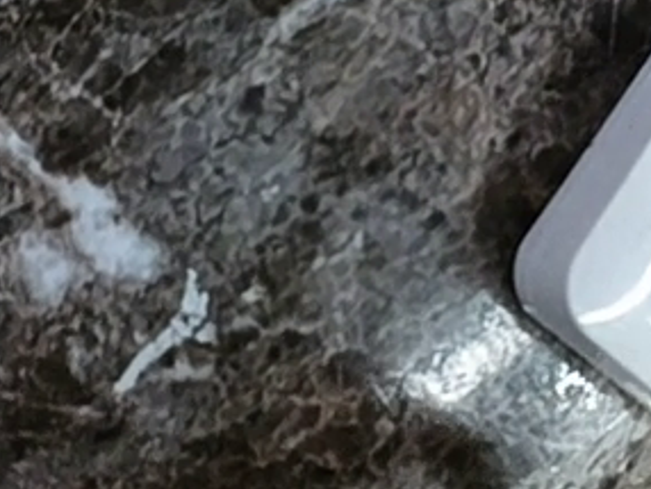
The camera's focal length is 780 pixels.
Tell me how far into the scene the spot at (1, 73) sits, measured from the camera. In cm, please. Digits only.

9.0

The spot at (483, 460) to the spot at (1, 73), how far? In cm, please. Digits only.

8.3

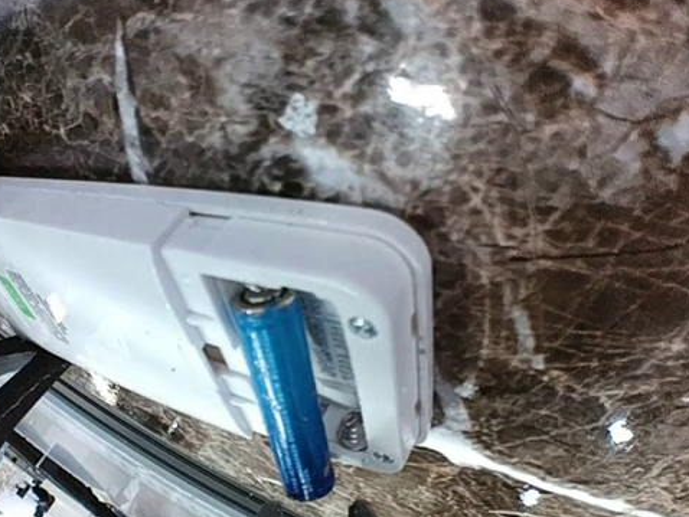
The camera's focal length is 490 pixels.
Tell me how far into the scene the spot at (277, 480) sits, measured from the camera. In cm, please. Digits only.

16.6

The spot at (601, 396) to the spot at (277, 480), how far? In cm, please. Digits only.

12.9

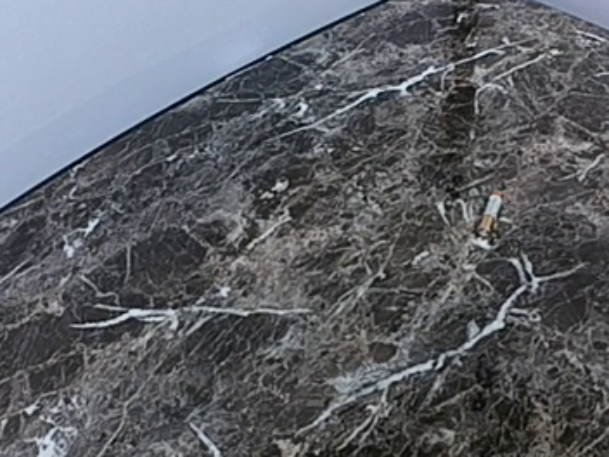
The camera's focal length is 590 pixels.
Tell me how far into the scene the spot at (369, 153) sits, measured from the camera. In cm, please. Digits only.

49.1

The spot at (443, 392) to the spot at (121, 187), how far? In cm, please. Digits only.

31.7

